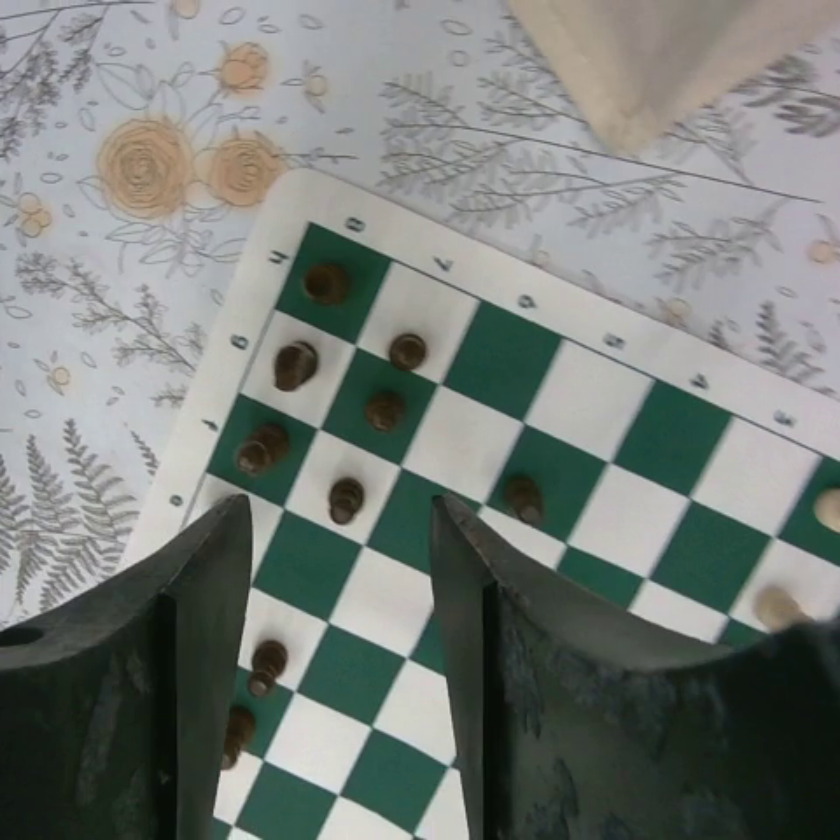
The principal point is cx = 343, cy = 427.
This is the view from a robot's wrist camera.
How far is the small dark brown chess pawn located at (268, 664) from the closed-fingertip point along each camera axis (x right, y up, z forward)? Report x, y, z in inches, measured from the fingertips.
=> (-1.2, -3.2, 5.5)
